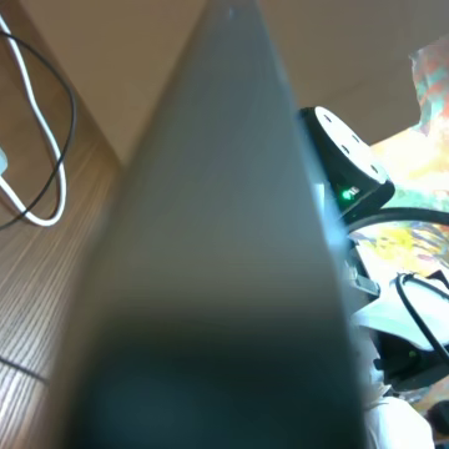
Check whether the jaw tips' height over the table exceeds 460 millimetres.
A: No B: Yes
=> A
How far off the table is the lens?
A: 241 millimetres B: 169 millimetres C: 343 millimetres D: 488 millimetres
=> C
